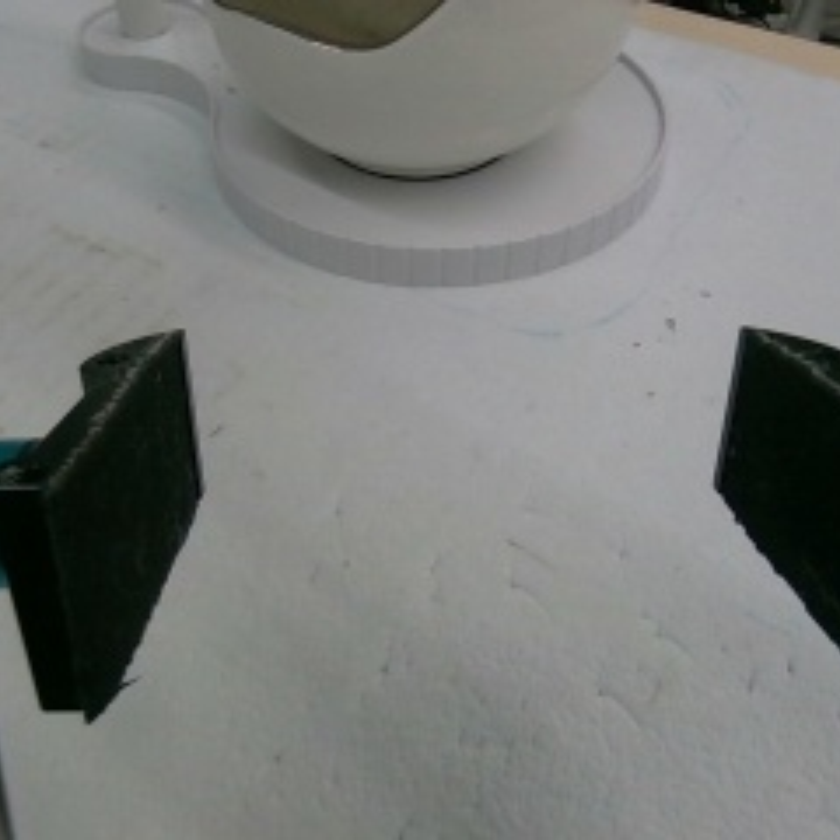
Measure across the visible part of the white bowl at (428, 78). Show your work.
Actual size ≈ 10.6 cm
Edge pixels: (239, 89), (589, 89)
Size in pixels = 589 - 239 = 350 px
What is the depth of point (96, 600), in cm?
8.0
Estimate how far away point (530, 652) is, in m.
0.165
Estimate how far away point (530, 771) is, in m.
0.149
